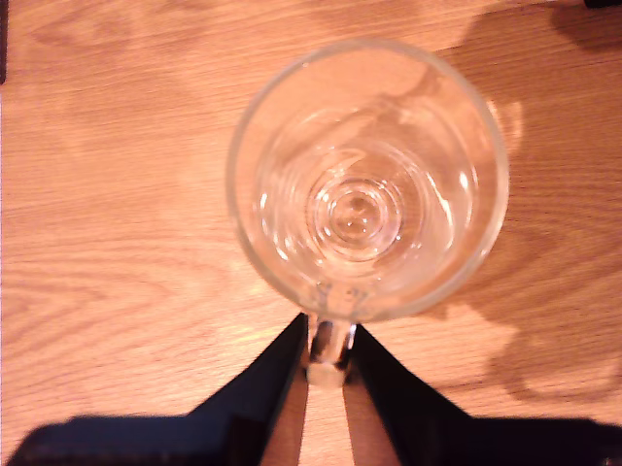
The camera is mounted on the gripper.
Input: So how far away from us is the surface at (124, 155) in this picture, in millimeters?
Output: About 238 millimeters
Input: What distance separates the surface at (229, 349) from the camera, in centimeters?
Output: About 22.2 centimeters
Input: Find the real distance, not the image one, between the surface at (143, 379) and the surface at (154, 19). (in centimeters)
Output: About 19.1 centimeters
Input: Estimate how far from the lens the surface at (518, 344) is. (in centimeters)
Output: About 19.9 centimeters
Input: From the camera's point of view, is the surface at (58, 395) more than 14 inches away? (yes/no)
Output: No
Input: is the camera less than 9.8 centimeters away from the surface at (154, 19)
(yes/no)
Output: No
